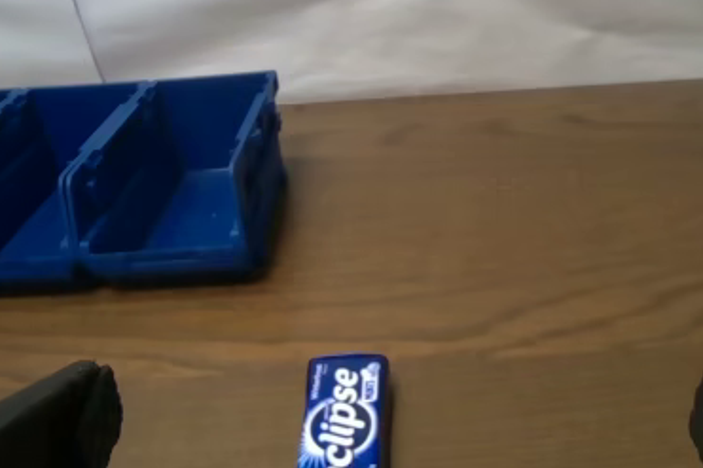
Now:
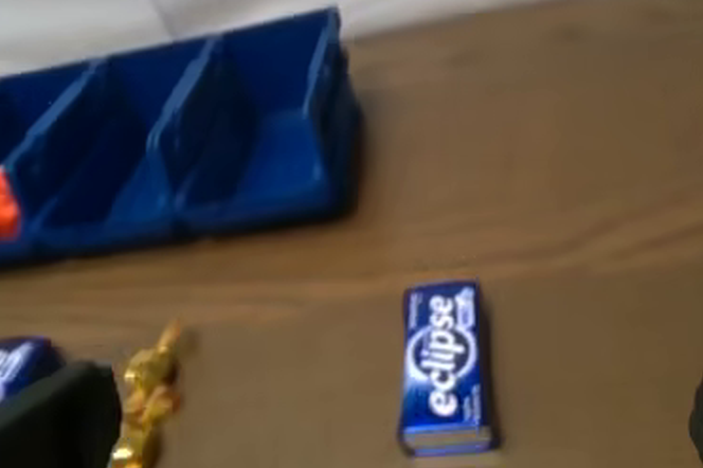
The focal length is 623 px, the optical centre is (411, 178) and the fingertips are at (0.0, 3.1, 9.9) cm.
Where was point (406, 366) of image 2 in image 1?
[303, 439]
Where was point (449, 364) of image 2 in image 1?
[348, 440]
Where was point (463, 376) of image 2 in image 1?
[360, 453]
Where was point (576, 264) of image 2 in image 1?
[483, 348]
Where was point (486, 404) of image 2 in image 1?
out of view
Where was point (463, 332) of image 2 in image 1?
[365, 407]
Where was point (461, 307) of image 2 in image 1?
[366, 382]
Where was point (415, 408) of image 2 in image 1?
out of view
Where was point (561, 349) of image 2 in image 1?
[462, 432]
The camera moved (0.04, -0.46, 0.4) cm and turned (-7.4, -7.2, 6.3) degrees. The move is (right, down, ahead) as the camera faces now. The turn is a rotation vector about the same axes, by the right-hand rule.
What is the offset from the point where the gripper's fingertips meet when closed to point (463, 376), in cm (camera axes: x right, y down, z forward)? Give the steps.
In image 1: (360, 453)
Lens distortion: small, but there's too little parallax to triangulate reliably
Estimated depth ≈ 25.9 cm
Right of the camera = (x − centre x) × depth ÷ focal length = (463 − 411) × 25.9 ÷ 623 = 2.2 cm
Down from the camera = (y − centre y) × depth ÷ focal length = (376 − 178) × 25.9 ÷ 623 = 8.2 cm
From the fingertips = (right, down, depth) − fingertips = (2.2, 8.2, 25.9) − (0.0, 3.1, 9.9) = (2.2, 5.1, 16.0) cm
Would the fingertips close on that exact spot? no
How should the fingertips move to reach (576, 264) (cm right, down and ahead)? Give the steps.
In image 1: (483, 348)
Lens distortion: small, but there's too little parallax to triangulate reliably
Estimated depth ≈ 32.1 cm
Right of the camera = (x − centre x) × depth ÷ focal length = (576 − 411) × 32.1 ÷ 623 = 8.5 cm
Down from the camera = (y − centre y) × depth ÷ focal length = (264 − 178) × 32.1 ÷ 623 = 4.4 cm
From the fingertips = (right, down, depth) − fingertips = (8.5, 4.4, 32.1) − (0.0, 3.1, 9.9) = (8.5, 1.3, 22.2) cm
Would the fingertips close on that exact spot? no
